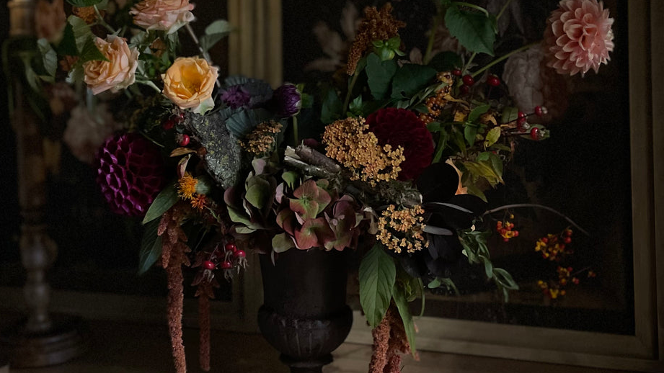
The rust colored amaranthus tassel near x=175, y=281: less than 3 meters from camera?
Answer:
yes
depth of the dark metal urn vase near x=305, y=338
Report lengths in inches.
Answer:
60.3 inches
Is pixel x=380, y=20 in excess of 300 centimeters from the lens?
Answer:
no
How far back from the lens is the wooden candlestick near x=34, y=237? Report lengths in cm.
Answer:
179.3 centimeters
